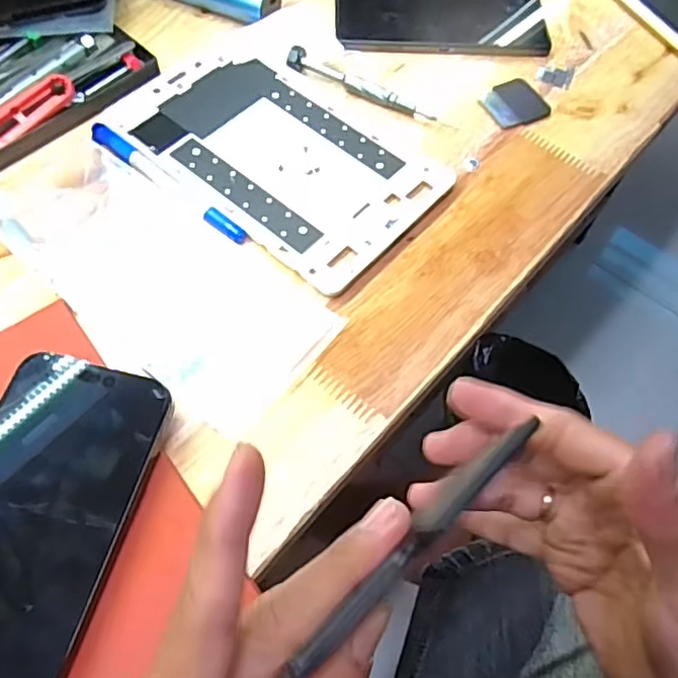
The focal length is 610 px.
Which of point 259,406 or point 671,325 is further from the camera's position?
point 671,325

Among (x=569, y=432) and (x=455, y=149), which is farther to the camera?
(x=455, y=149)

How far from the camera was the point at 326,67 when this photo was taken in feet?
1.408

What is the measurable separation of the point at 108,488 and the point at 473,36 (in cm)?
39.7

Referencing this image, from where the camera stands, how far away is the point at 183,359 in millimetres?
330

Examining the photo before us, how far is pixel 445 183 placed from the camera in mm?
387

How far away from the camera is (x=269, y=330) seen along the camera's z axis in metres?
0.341

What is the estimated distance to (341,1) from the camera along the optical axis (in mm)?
464

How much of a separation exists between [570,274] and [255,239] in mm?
972

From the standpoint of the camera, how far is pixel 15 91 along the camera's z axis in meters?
0.394

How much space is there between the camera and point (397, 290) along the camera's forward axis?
35.6cm

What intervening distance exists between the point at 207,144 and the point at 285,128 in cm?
5.2

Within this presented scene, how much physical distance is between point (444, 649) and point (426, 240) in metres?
0.291

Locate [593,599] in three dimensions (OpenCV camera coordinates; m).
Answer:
(0.108, 0.111, 0.262)

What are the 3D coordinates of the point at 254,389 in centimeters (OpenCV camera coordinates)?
(-4.5, 2.7, 32.6)

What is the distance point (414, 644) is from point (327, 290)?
286mm

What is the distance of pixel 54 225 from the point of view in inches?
14.12

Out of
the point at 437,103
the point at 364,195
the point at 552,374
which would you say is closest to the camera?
the point at 364,195

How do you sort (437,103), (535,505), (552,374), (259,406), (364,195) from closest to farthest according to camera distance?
(535,505) < (259,406) < (364,195) < (437,103) < (552,374)

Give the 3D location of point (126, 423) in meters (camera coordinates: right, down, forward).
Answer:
(-0.100, 0.040, 0.289)

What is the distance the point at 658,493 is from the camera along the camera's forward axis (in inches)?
7.12

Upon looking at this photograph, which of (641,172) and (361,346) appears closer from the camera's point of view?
(361,346)

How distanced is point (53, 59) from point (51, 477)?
0.289m
